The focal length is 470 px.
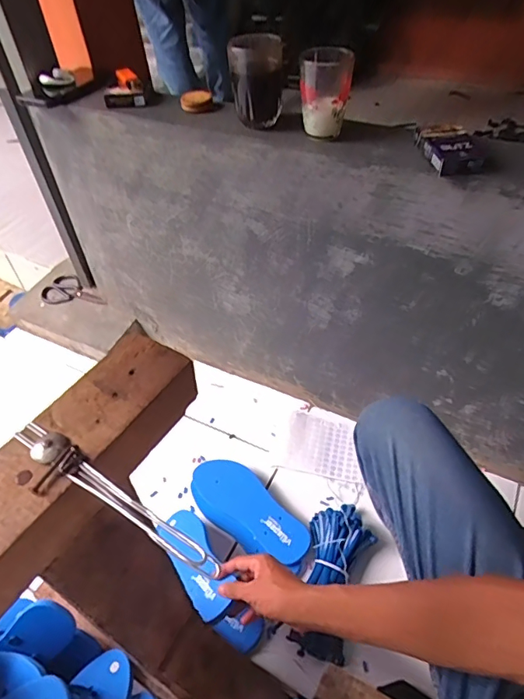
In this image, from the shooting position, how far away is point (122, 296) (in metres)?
1.044

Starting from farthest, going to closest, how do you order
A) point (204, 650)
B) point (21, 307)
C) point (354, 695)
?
point (21, 307) → point (354, 695) → point (204, 650)

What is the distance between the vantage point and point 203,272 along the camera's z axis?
86.1 centimetres

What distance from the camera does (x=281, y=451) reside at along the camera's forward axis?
2.915ft

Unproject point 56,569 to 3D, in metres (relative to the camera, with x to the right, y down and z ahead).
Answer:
(-0.120, 0.129, 0.273)

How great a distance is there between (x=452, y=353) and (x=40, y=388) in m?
0.852

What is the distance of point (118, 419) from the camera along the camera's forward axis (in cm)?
28.0

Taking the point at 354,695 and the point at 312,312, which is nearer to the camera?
the point at 354,695

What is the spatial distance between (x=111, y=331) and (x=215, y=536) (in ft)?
1.717

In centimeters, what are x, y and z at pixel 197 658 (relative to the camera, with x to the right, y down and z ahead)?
(-6.7, 32.1, 48.6)

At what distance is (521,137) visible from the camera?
1.654 m

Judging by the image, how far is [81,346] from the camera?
107.8 cm

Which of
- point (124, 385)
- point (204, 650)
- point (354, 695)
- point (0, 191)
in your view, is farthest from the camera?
point (0, 191)

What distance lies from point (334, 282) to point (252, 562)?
41.6 centimetres

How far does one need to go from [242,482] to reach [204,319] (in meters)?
0.336

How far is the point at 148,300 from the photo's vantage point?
39.77 inches

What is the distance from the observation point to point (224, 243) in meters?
0.788

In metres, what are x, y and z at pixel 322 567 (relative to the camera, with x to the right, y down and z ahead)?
(0.092, 0.332, 0.711)

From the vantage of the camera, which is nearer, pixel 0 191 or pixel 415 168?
pixel 415 168

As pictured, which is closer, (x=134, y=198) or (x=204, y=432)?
(x=134, y=198)

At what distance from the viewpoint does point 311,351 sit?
2.824ft

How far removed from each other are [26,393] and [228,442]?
1.561 ft

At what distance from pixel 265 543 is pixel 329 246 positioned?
0.481 metres
